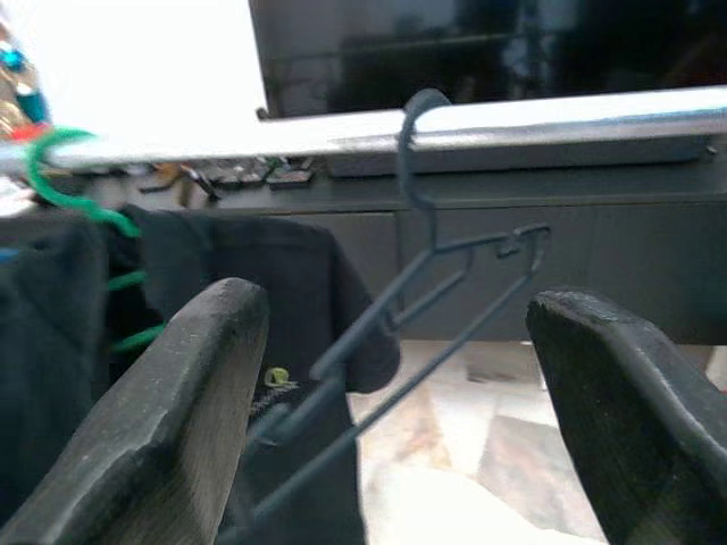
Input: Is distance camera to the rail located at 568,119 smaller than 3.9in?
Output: nope
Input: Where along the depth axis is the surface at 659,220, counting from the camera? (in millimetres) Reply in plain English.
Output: From the lens, the surface at 659,220 is about 853mm away.
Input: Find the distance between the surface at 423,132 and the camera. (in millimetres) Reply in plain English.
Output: From the viewpoint of this photo, the surface at 423,132 is 262mm away.
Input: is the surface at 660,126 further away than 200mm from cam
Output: yep
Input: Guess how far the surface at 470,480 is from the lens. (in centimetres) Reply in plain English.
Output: The depth of the surface at 470,480 is 97.7cm.
